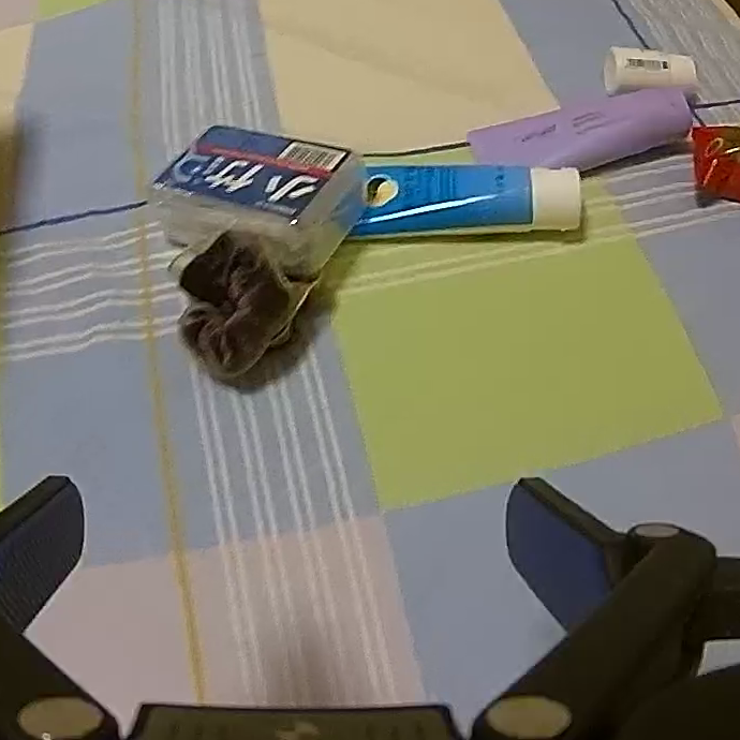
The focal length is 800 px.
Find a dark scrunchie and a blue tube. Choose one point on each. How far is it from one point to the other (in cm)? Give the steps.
Dark scrunchie: pixel (243, 309), depth ~ 30.5 cm
Blue tube: pixel (469, 198), depth ~ 34.2 cm
Gap across the image ~ 10.7 cm
Depth gap = 34.2 - 30.5 = 3.7 cm
Distance = sqrt(gap across the image**2 + depth gap**2) = sqrt(10.7**2 + 3.7**2) = 11.3 cm
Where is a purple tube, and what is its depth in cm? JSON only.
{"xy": [581, 129], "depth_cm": 36.4}
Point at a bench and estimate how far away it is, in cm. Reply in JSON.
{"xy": [528, 384], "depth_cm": 31.1}
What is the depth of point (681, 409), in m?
0.299
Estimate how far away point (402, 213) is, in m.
0.348
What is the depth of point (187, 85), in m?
0.428
